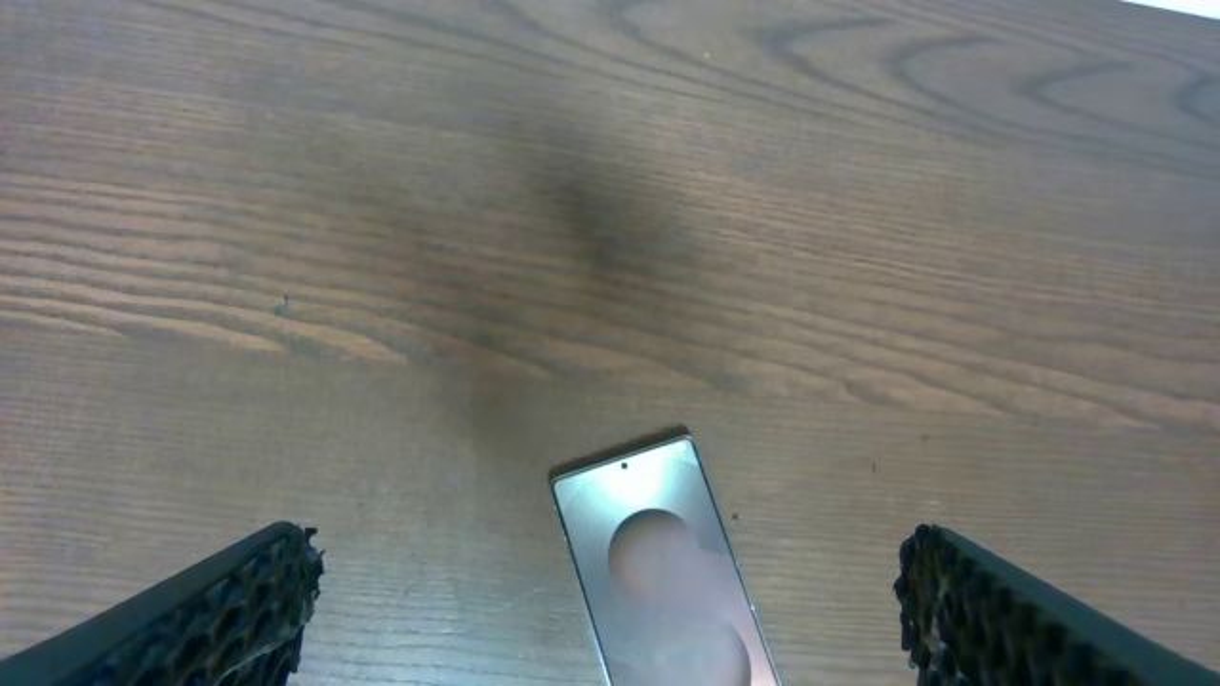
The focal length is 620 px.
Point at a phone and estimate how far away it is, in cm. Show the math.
Pixel: (662, 584)
Edges: (585, 599), (732, 557)
Span in pixels = √((732 − 585)² + (599 − 557)²) = 153 px
Physical span ≈ 7.4 cm
Distance = focal length × physical span ÷ span in pixels = 620 × 7.4 ÷ 153 = 30.0 cm
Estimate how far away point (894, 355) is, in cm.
36.2
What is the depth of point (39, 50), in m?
0.332
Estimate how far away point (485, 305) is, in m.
0.330
